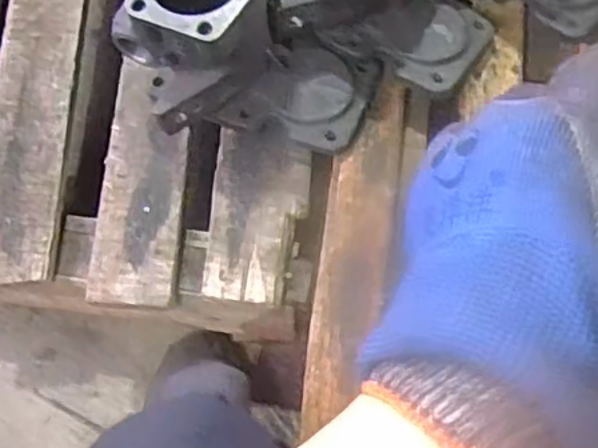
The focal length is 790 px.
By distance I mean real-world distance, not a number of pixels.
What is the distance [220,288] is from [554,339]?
1.509 ft

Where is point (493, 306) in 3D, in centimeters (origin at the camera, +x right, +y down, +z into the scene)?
(5.2, 2.2, 21.1)

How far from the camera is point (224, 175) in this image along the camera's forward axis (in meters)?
0.68

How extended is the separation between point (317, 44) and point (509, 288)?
1.615 ft

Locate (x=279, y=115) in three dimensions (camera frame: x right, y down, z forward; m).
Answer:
(-0.016, -0.093, 0.671)

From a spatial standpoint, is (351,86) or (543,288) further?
(351,86)

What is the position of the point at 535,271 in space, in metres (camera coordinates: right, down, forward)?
(0.063, 0.012, 0.208)

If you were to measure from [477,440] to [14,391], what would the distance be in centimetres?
64.4

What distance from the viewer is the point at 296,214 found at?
0.67 metres

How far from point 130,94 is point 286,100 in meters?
0.14

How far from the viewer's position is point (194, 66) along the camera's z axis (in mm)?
624

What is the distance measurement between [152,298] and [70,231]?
10.2 cm

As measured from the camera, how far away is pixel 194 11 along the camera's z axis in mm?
580

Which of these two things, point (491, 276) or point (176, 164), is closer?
point (491, 276)

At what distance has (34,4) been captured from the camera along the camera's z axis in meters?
0.71

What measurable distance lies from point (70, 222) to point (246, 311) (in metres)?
0.18

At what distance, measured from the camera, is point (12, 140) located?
26.83 inches

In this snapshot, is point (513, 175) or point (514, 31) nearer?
point (513, 175)

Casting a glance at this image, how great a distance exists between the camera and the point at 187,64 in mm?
624

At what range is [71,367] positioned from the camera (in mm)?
763

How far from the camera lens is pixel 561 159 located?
214mm
